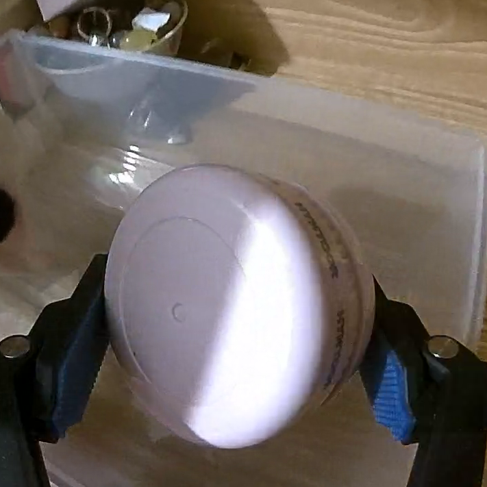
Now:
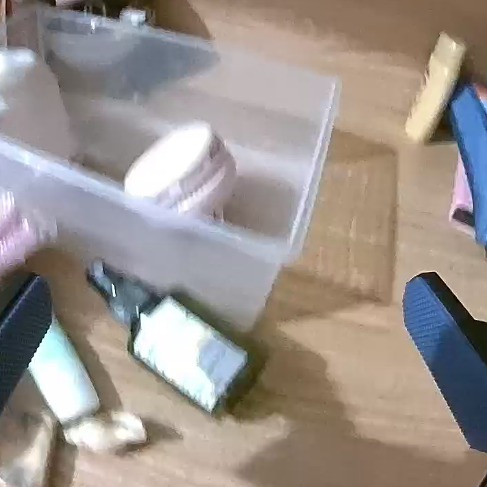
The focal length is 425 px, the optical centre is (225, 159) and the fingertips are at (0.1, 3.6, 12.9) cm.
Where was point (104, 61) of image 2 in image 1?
[117, 96]
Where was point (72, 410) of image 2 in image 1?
out of view
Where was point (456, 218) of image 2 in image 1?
out of view
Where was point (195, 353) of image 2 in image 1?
out of view
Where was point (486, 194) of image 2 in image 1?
out of view
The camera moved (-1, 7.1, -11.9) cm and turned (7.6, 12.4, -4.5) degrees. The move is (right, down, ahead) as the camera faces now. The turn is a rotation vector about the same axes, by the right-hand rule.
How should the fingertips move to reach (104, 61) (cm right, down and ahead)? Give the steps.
Match in image 1: (117, 96)
Lens distortion: small
With the camera's turn undone = (117, 96) rotated by (-7.6, -12.4, 4.5) degrees = (17, 138)
Shift in x = 17 - 104 = -87 px
Pixels from centre = 17 - 225 = -208 px
Depth = (focal length * move right - pixels from centre * move ahead) / shift = (425 * (-1) - (-208) * (-11.9)) / (-87) = (-425 - 2475.2) / (-87) = -2900.2 / (-87) = 33.3 cm
Right of the camera ≈ -10.0 cm
Down from the camera ≈ -8.1 cm
Offset = (right, down, depth) - fingertips = (-10.0, -8.1, 33.3) - (0.1, 3.6, 12.9) = (-10.1, -11.7, 20.4) cm
Between the fingers? no
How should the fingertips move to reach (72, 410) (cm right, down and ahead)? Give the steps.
Match in image 1: out of view, so can't triangulate
Depth by eye ≈ 15.1 cm
Right of the camera ≈ -6.6 cm
Down from the camera ≈ 10.8 cm
Offset = (right, down, depth) - fingertips = (-6.6, 10.8, 15.1) - (0.1, 3.6, 12.9) = (-6.7, 7.2, 2.2) cm
Between the fingers? no
